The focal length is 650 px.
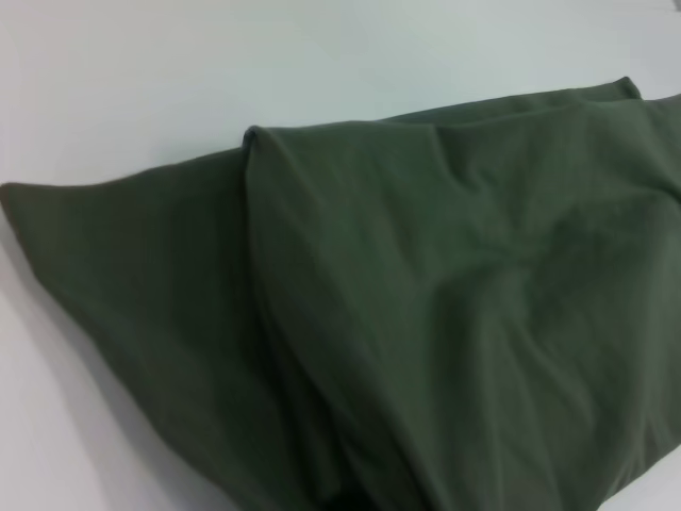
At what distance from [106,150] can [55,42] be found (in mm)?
67

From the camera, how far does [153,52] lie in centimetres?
33.1

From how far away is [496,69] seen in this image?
0.488m

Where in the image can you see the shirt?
(447,319)

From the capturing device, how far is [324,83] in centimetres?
38.4

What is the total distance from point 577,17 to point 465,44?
0.710 ft

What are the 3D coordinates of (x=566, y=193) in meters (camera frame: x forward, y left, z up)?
(0.423, -0.151, 0.044)

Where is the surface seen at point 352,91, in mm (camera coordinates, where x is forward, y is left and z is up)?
(392, -12, 102)

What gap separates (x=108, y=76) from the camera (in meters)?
0.309

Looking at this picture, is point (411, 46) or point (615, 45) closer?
point (411, 46)

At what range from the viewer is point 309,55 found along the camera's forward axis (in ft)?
1.287

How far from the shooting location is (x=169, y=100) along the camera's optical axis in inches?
12.53

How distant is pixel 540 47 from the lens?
55.1cm

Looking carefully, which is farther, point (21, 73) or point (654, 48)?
point (654, 48)

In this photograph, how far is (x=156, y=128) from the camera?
30.4 cm

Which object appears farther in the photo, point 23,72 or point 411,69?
point 411,69

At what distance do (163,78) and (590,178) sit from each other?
0.288m

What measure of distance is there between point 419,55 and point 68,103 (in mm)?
251
